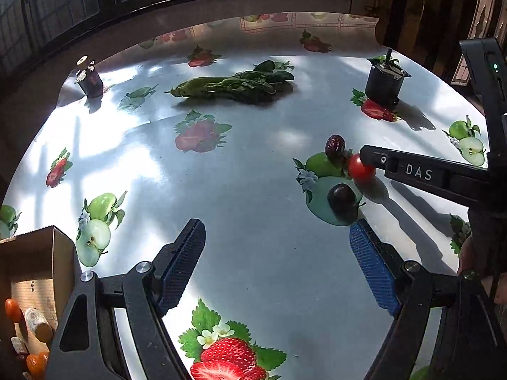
- For the quickest grab of the dark round fruit at (341, 197), should the gripper parked at the left or right edge of the picture be used?
- right
- Were the two exactly the same model, which would appear tinier in this gripper's view, the tomato at (361, 168) or the black motor-like block at (384, 84)?
- the black motor-like block
- For someone facing the lens head-on, which arm, right or left, could reach the date without crossing their body?
- left
- With image rows numbered from the top starting at zero, is the row number of the date smaller than that of the black motor-like block at (384, 84)?
- no
- After exchanging the two side halves of this picture, would the right half contain the dark round fruit at (341, 197)?
- no
